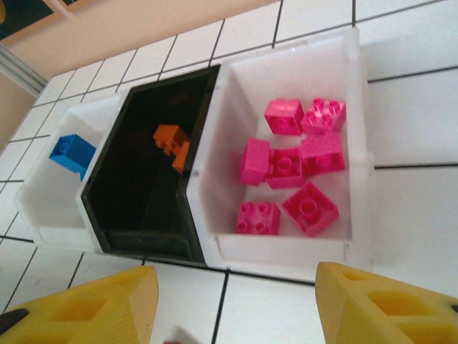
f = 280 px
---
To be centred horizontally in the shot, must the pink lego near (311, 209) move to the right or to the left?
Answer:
left
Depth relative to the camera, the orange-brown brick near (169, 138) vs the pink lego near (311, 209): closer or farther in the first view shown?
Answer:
farther
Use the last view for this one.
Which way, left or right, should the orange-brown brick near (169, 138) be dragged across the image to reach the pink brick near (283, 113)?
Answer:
right
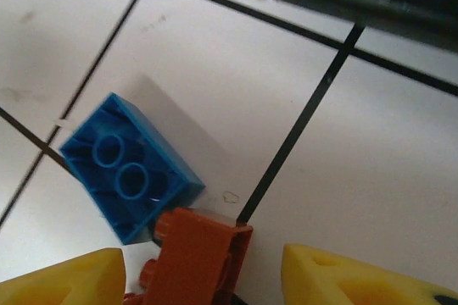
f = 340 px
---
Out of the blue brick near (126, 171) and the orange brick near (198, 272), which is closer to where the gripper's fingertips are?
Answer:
orange brick
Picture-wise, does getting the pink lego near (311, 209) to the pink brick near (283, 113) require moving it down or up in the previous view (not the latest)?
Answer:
up
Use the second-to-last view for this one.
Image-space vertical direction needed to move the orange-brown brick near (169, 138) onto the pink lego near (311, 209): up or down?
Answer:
down
